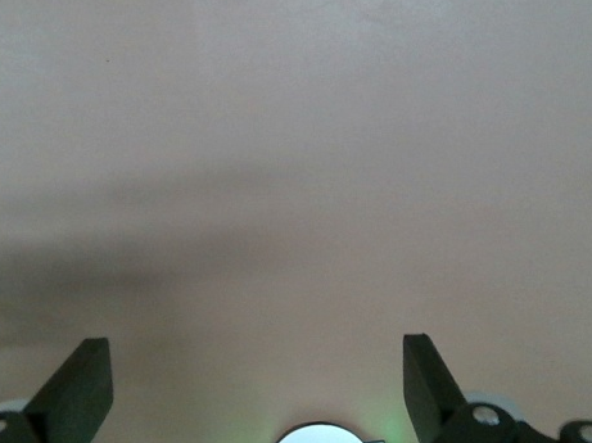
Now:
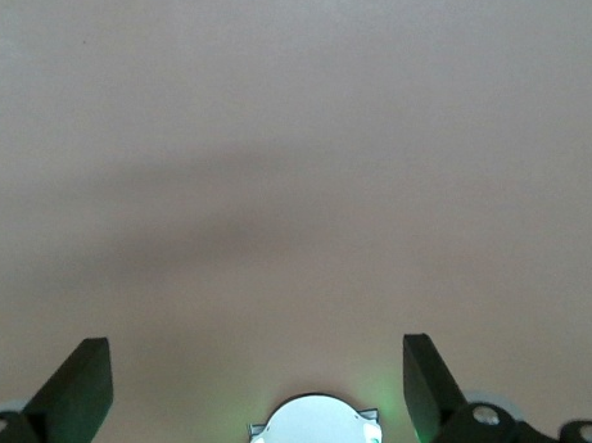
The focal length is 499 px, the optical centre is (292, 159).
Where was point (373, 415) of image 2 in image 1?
out of view
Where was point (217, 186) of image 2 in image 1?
[232, 208]
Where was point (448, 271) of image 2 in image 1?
[460, 302]
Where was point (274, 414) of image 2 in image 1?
[279, 442]
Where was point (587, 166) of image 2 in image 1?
out of view
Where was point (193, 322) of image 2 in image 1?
[200, 345]
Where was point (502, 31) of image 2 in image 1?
[521, 65]
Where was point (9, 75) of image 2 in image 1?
[31, 90]
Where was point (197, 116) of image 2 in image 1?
[215, 137]
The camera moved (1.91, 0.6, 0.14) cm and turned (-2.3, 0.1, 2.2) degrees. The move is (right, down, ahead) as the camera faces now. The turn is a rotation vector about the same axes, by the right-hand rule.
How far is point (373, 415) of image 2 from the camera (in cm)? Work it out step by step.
Same point in image 1: out of view, so can't triangulate
Depth by eye ≈ 70.5 cm
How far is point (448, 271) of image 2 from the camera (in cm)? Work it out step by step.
Same point in image 1: (460, 302)
Lens distortion: small
Without the rotation = (460, 302) rotated by (2.3, -0.1, -2.2) degrees = (462, 274)
Parallax in x = 462 - 448 = 14 px
Pixels from centre = 462 - 292 = 170 px
Depth = (focal length * move right - pixels from centre * move ahead) / parallax = (499 * 1.91 - 170 * 0.14) / 14 = (953.09 - 23.8) / 14 = 929.29 / 14 = 66.4 cm
